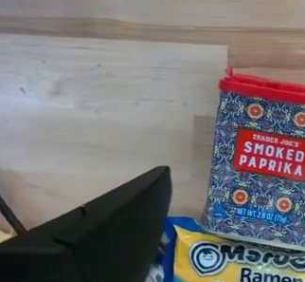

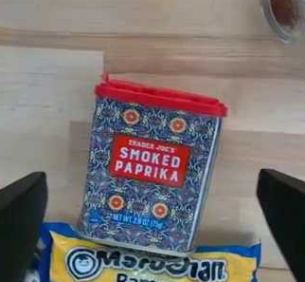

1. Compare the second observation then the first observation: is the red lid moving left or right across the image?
right
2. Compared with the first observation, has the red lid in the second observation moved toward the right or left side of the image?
left
